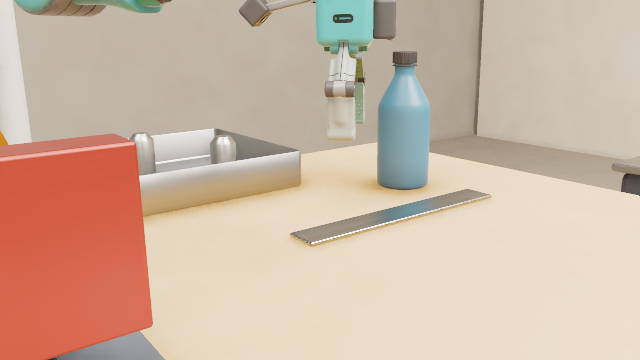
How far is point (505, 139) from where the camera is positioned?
5354mm

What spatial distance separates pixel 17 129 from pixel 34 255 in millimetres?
1089

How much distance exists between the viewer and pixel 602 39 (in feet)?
14.727

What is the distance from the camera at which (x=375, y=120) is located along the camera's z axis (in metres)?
4.904

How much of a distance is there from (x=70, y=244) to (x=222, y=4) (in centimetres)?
387.9

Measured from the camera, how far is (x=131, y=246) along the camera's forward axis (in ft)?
0.856

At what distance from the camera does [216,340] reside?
400 mm

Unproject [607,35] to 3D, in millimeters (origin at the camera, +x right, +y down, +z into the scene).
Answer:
(2210, -1111, 4453)

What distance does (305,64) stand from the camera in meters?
4.376

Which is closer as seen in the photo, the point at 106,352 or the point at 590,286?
the point at 106,352

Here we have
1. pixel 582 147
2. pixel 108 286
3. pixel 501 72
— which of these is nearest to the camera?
pixel 108 286

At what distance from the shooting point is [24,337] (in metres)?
0.241

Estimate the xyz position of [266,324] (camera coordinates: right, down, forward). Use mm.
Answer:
(-39, 105, 421)

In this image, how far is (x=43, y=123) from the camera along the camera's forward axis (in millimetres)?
3374

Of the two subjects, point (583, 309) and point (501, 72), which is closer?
point (583, 309)

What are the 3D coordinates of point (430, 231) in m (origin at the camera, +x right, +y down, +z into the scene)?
(0.117, 0.054, 0.612)

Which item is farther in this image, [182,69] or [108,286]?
[182,69]

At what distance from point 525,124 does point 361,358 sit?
16.891 ft

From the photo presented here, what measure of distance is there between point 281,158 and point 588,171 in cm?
390.4

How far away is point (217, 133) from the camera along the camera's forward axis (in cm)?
98.6

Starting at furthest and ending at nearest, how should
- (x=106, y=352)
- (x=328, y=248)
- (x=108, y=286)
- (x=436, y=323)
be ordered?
(x=328, y=248)
(x=436, y=323)
(x=106, y=352)
(x=108, y=286)

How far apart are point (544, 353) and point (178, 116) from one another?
3684 mm

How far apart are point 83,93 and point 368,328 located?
3.445 meters
